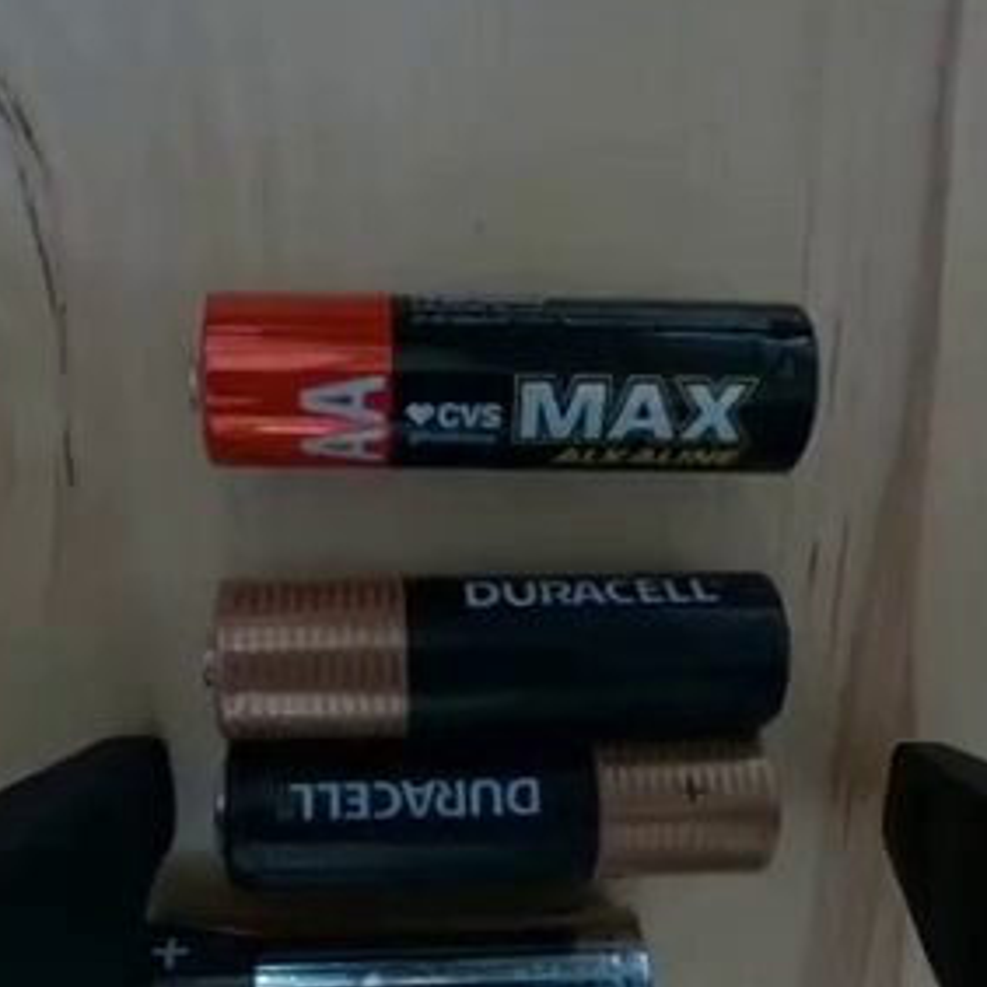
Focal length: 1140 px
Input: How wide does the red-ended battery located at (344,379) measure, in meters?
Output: 0.013 meters
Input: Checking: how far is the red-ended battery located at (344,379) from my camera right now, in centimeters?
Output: 8.8 centimeters
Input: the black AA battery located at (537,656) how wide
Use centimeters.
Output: 1.3 centimeters
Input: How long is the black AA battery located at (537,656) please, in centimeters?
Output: 4.9 centimeters
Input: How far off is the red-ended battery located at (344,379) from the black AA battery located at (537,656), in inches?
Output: 1.1 inches
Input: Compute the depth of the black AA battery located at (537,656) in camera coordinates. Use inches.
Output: 3.8 inches
